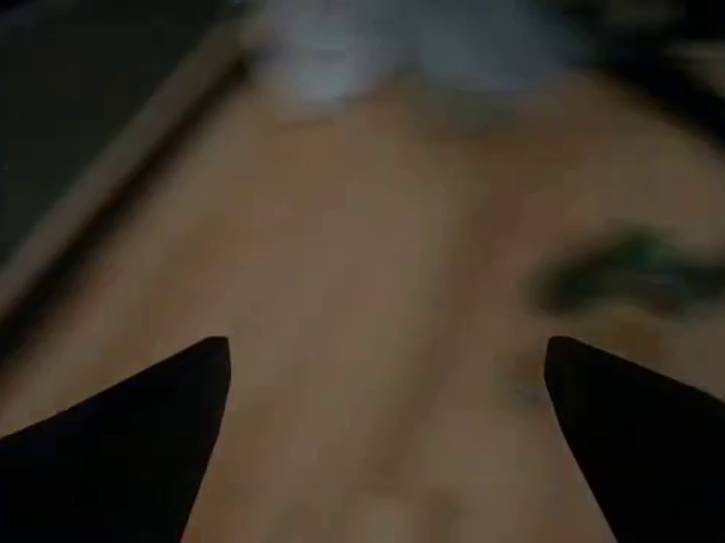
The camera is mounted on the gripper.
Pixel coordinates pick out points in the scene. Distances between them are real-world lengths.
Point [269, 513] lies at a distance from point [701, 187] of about 0.494 m.
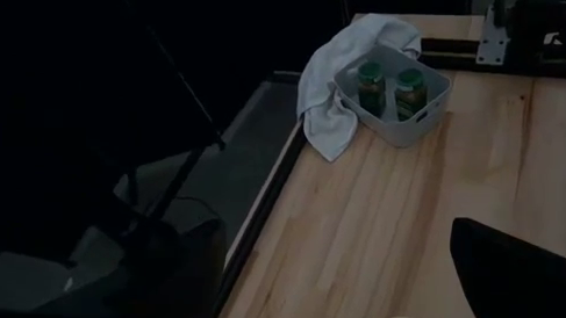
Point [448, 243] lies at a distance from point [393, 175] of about 0.155 m.
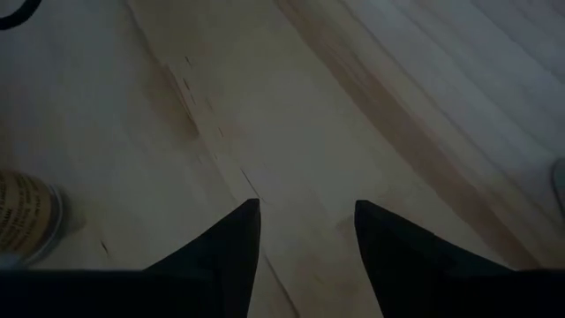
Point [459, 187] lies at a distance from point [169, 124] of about 0.212 m.
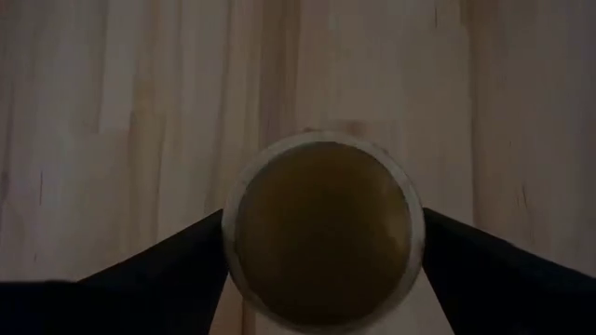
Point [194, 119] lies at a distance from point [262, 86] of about 0.053 m.
